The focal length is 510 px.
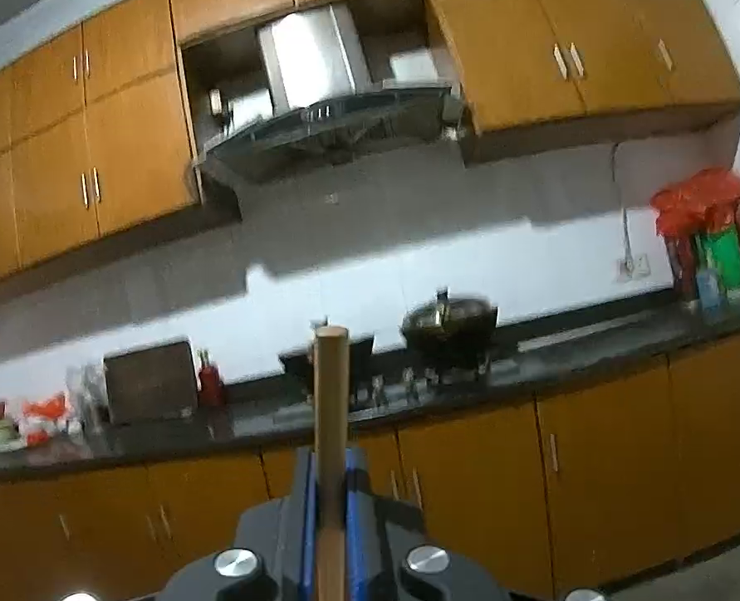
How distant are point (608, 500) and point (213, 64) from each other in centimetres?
205.7

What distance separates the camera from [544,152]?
6.119 feet

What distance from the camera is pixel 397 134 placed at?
69.20 inches

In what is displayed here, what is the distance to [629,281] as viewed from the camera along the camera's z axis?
1836 mm

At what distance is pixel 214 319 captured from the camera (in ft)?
6.470

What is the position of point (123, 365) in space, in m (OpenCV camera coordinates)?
(-1.027, 0.262, 1.944)

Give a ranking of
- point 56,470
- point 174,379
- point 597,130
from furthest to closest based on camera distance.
1. point 174,379
2. point 597,130
3. point 56,470

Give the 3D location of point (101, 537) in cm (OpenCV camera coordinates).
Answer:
(-88.5, 78.2, 139.3)

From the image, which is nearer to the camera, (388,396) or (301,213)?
(388,396)

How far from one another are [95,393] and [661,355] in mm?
2106

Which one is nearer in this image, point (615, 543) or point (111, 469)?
point (615, 543)

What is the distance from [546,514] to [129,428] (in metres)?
1.539

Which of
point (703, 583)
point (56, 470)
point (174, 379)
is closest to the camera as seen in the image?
point (703, 583)

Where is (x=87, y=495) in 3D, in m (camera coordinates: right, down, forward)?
(-0.920, 0.630, 1.398)

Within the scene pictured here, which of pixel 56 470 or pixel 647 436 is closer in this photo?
pixel 647 436

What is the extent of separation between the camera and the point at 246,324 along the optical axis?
6.426 ft

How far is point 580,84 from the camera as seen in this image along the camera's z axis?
1.502 metres

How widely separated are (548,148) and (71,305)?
214.1 centimetres

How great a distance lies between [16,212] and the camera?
166.5 centimetres

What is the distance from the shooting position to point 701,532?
1.243 m

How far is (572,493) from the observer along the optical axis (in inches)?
50.54

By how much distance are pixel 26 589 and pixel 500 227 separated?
235.1cm

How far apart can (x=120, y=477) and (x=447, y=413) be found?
1.015 meters
